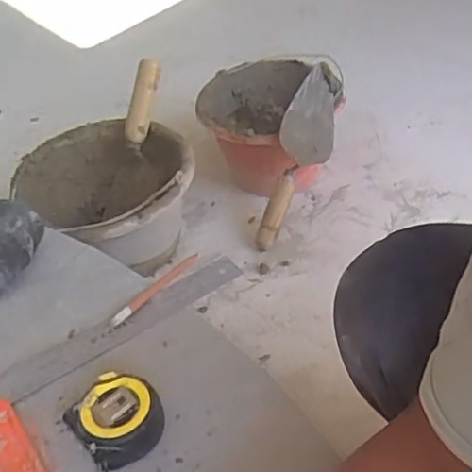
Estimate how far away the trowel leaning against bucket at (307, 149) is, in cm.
93.0
